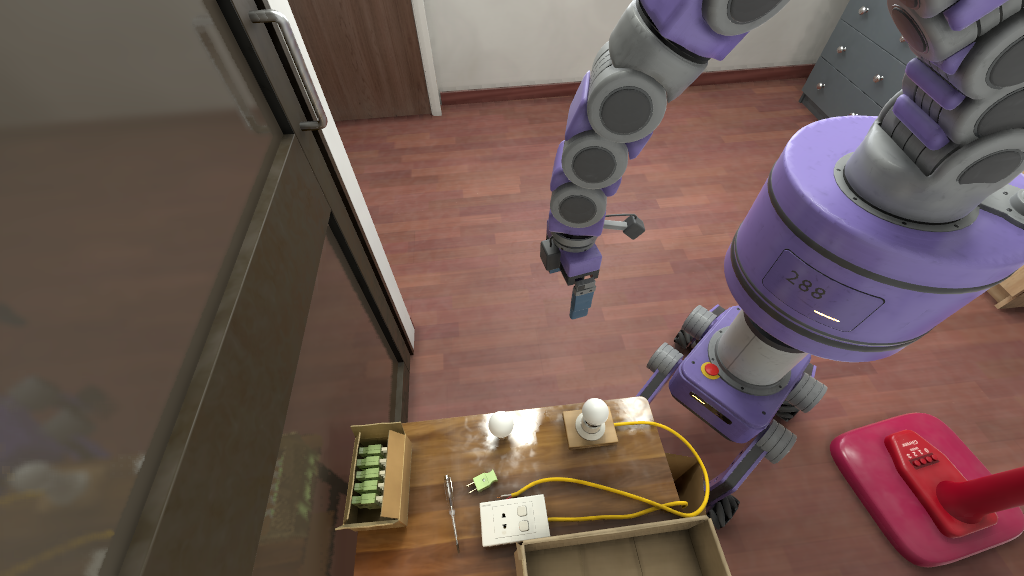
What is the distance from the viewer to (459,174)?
218.4 centimetres

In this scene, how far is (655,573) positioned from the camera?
726 millimetres

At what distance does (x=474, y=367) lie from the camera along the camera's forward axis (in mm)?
1523

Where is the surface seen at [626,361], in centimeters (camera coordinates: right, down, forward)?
(41.1, 26.4, 152.6)

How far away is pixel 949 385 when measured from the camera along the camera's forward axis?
4.748ft

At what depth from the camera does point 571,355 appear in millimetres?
1545

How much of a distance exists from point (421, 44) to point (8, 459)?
7.749 ft

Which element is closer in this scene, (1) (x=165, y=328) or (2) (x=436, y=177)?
(1) (x=165, y=328)

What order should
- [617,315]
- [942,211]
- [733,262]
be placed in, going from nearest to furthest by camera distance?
[942,211], [733,262], [617,315]

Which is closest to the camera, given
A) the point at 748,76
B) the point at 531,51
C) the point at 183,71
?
the point at 183,71

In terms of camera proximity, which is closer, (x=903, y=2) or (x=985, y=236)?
(x=903, y=2)

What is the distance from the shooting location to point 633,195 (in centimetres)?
206.1

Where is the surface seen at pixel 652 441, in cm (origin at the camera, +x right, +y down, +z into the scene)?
(28.6, 31.2, 86.5)

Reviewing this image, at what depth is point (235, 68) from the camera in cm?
61.3

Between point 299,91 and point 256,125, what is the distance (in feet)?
0.497

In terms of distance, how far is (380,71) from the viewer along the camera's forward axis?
7.541 ft

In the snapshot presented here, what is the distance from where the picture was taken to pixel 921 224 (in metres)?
0.569

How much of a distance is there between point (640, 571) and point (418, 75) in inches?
95.28

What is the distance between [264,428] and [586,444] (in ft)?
1.868

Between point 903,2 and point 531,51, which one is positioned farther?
point 531,51

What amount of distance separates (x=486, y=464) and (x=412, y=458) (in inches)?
5.89

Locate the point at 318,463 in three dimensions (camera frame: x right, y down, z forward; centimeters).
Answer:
(-34.3, 31.1, 75.4)

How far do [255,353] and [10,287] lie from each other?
273 millimetres
